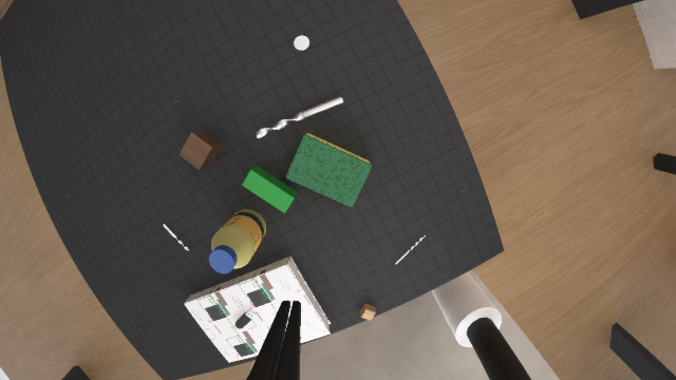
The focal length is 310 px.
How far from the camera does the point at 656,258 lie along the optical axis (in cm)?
116.3

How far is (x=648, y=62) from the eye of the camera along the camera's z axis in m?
0.904

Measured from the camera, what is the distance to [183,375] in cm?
50.8

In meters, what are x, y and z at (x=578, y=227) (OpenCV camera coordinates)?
(1.100, 0.172, 1.097)

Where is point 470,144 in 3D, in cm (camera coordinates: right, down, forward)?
(47.2, -16.4, 101.5)

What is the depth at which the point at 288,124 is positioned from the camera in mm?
393

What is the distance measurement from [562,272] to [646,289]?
3.385 ft

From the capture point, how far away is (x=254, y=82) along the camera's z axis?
15.10 inches

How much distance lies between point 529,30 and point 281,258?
3.903 feet

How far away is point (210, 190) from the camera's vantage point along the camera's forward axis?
0.417 meters

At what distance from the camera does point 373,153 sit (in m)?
0.407

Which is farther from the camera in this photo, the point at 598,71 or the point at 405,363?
the point at 598,71

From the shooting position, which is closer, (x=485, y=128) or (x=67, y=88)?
(x=67, y=88)

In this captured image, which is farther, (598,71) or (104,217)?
(598,71)

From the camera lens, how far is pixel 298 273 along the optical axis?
17.39 inches

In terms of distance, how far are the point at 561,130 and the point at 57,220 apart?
1602mm

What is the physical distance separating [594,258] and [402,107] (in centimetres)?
148.4
